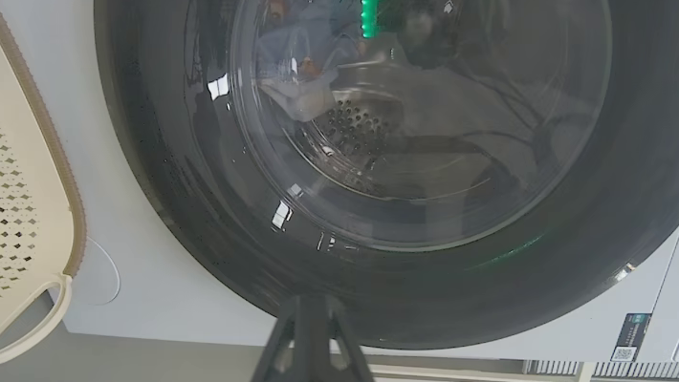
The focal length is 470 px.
Which of point <600, 47> and point <432, 288> is the camera farther from?
(1) point <432, 288>
(2) point <600, 47>
1
In this photo, does point <383, 301> lie less than 10 inches from the point the shot was taken from?
(1) No
(2) Yes
1
Report the depth value at point <443, 10>.
(1) 14 inches
(2) 30 inches
(3) 7 inches
1
Given 20 inches, is point <338, 254> nearer the camera than that?
(1) No
(2) Yes
2
Quick check: how far is point <600, 47> from point <506, 263>?
(1) 7 inches
(2) 2 inches
(3) 4 inches
(4) 1 inch
1
Are the camera and point <506, 263> separated by more than 20 inches?
(1) Yes
(2) No
2
Point <443, 10> from point <383, 301>, distance?
(1) 4 inches
(2) 21 inches
(3) 10 inches
3
From the camera, how far is point <420, 72>?
(1) 7 inches
(2) 72 inches
(3) 33 inches
(4) 15 inches
4
